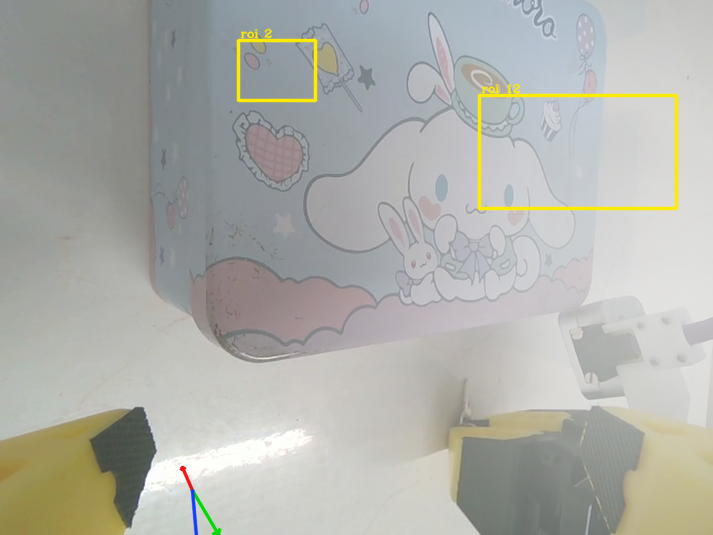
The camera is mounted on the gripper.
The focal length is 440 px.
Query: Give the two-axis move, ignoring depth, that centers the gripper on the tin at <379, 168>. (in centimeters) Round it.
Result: Right by 0 cm and up by 4 cm
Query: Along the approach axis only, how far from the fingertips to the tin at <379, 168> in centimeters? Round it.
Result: 5 cm
